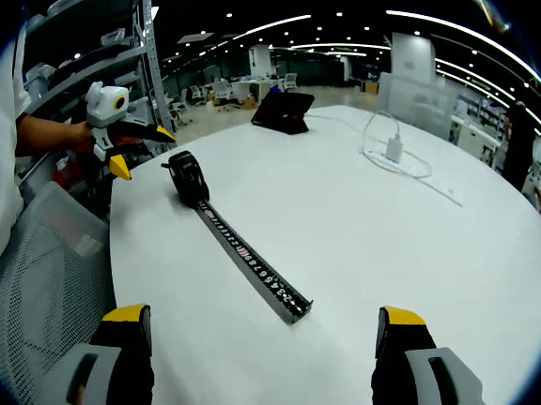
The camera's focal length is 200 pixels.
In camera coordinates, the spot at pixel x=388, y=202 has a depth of 0.30 m.
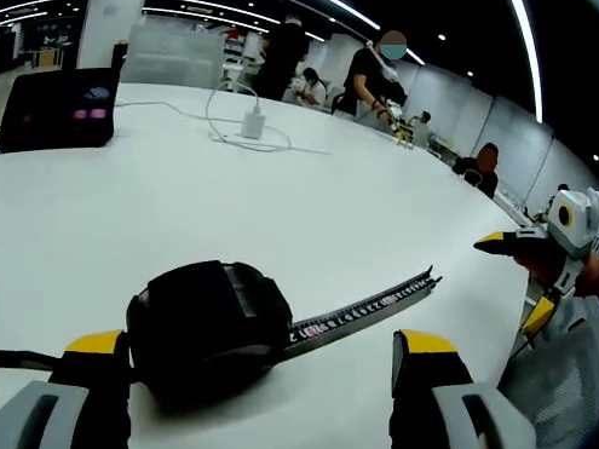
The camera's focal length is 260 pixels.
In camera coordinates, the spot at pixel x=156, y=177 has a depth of 0.30 m.
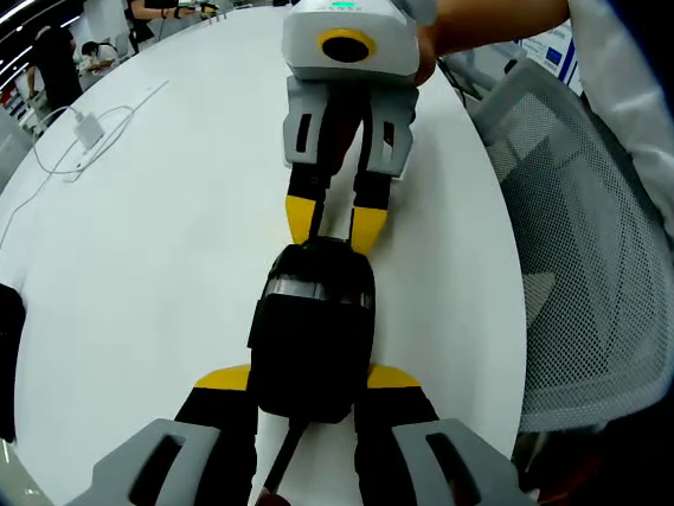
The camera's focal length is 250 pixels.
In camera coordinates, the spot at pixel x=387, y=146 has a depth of 0.15 m.
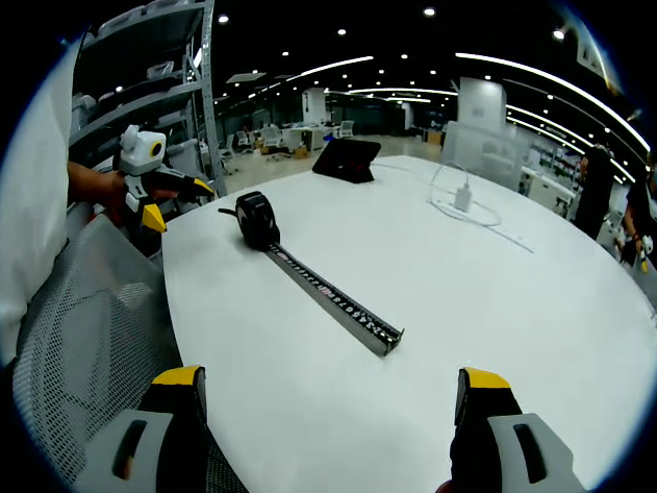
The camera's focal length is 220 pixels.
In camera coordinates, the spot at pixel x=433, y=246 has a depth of 0.34 m.
